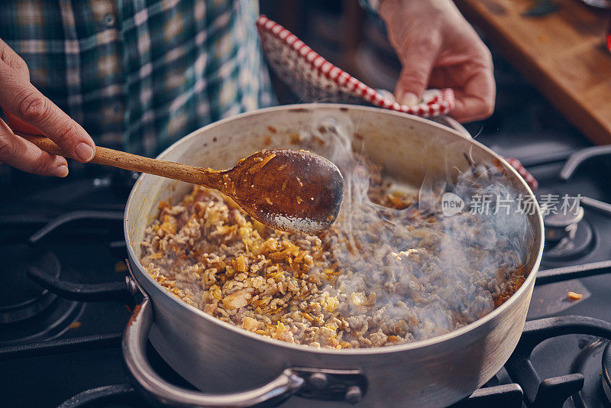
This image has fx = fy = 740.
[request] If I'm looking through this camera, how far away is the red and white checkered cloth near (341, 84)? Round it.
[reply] roughly 61 centimetres
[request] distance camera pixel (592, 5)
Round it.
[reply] roughly 83 centimetres
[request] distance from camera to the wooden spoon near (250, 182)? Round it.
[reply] roughly 51 centimetres
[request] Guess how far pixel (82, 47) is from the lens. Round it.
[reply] roughly 63 centimetres
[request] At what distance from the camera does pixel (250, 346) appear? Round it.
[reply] roughly 41 centimetres
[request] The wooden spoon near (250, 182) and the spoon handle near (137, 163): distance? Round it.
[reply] roughly 8 centimetres
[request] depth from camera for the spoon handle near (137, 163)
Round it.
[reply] roughly 49 centimetres
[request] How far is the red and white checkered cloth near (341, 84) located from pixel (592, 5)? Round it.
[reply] roughly 39 centimetres
